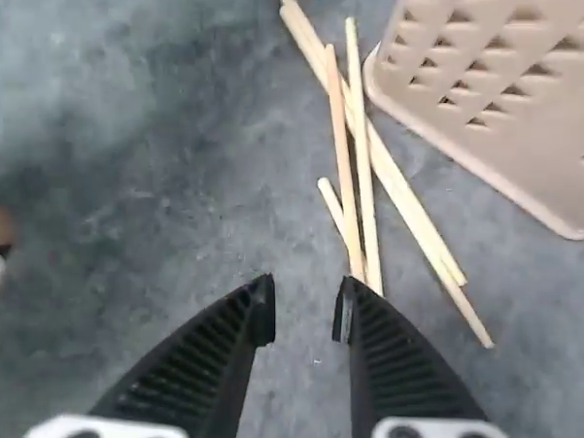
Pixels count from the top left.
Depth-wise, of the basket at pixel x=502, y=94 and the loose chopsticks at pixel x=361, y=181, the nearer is the basket.
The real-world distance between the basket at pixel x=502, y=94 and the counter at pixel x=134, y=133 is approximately 16.4 cm.
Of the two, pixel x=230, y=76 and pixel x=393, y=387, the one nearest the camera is pixel x=393, y=387.
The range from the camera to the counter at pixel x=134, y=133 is 21.6 cm.
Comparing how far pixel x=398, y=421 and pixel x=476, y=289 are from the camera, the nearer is pixel x=398, y=421.
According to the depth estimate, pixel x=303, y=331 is 20.2 cm from the camera.
